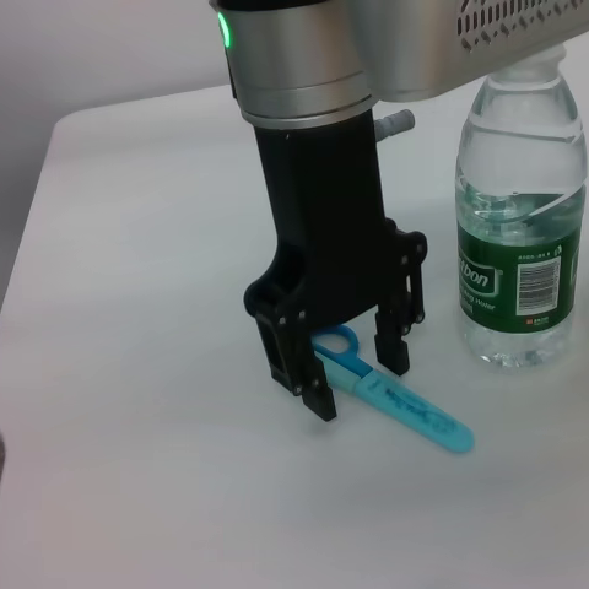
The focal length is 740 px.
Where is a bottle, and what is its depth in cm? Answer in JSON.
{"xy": [523, 153], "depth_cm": 32.1}
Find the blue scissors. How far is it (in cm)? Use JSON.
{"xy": [349, 373], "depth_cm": 38.9}
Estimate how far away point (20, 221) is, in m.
0.776
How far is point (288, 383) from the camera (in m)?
0.336
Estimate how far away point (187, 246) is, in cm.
51.7
